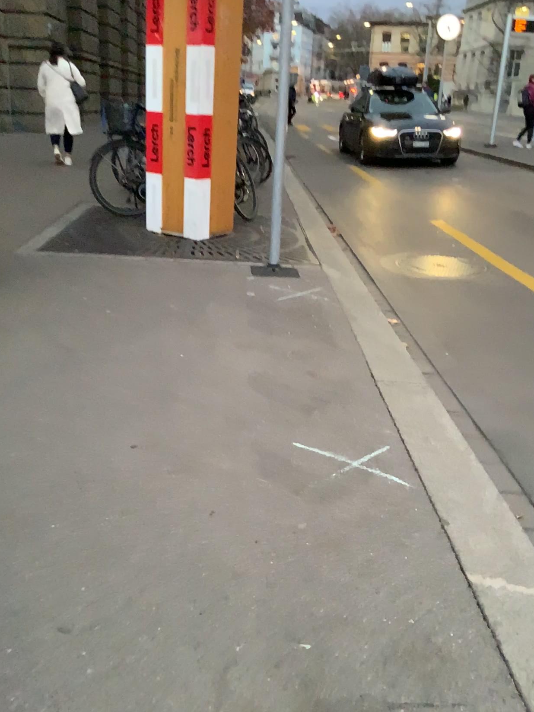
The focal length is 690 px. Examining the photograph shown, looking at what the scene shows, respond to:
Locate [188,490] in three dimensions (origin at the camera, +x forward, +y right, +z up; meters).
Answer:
(2.17, -0.25, -0.42)

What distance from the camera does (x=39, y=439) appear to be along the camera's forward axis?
240 cm

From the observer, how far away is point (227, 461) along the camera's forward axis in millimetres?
2356

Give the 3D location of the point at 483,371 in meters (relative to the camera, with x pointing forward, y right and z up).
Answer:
(3.52, 1.10, -0.08)

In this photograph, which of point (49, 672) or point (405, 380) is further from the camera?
point (405, 380)

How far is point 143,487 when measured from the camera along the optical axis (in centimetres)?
217

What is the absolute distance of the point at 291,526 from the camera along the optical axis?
2.03 meters

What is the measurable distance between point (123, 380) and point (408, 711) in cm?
183

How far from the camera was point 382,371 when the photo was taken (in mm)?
3235

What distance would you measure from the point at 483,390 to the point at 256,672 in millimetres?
2131

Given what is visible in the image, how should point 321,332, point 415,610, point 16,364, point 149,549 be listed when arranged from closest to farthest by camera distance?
point 415,610 < point 149,549 < point 16,364 < point 321,332

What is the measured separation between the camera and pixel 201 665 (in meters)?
1.53

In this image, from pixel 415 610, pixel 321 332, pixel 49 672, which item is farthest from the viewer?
pixel 321 332

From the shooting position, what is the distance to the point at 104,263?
4716mm

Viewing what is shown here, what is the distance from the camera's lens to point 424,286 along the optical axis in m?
4.90

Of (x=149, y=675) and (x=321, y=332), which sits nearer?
(x=149, y=675)

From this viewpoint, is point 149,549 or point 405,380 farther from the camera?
point 405,380

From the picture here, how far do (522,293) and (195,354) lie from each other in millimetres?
2673

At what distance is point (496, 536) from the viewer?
81.4 inches

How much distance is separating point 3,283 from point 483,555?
10.6 feet

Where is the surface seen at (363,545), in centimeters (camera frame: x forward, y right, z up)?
(196, 27, -54)

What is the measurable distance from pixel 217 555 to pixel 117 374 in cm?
129

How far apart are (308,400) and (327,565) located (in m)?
1.06
